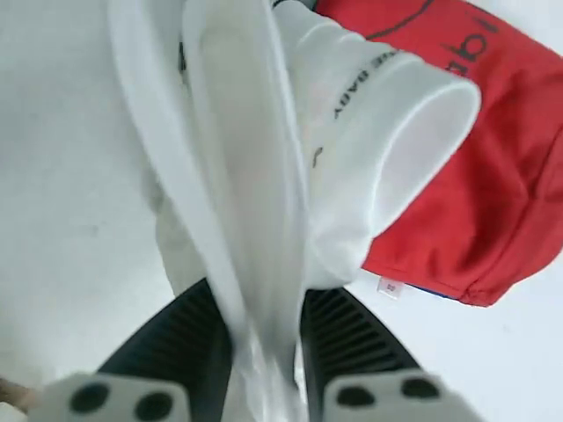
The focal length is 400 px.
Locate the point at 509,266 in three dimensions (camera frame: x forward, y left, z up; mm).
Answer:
(210, -116, -29)

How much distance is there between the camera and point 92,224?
0.767 feet

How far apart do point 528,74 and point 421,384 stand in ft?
0.582

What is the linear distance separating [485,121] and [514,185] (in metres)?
0.036

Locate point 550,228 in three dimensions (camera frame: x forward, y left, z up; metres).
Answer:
(0.207, -0.135, -0.009)

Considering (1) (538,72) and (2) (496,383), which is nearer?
(1) (538,72)

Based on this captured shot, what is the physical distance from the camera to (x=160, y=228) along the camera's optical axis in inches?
9.27

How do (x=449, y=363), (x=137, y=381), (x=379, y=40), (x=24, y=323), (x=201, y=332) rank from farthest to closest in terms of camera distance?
(x=449, y=363), (x=24, y=323), (x=379, y=40), (x=201, y=332), (x=137, y=381)

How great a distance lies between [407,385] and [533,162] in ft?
0.542

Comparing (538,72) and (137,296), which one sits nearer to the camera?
(538,72)

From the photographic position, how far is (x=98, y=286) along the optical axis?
243mm

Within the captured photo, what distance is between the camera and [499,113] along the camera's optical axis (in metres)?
0.200

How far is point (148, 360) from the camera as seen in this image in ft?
0.318

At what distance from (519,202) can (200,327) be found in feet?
0.571

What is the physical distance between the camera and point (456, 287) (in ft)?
0.704

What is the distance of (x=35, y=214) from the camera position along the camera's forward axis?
228 mm

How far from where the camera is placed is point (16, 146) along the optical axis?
218 millimetres

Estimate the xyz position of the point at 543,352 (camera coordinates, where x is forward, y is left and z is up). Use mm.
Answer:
(311, -199, -110)

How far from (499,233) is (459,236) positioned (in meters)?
0.019

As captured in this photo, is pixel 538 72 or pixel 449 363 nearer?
pixel 538 72

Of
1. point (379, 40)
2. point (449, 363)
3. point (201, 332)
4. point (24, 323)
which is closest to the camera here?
point (201, 332)

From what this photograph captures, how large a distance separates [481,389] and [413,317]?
91 mm

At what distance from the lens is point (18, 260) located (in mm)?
232
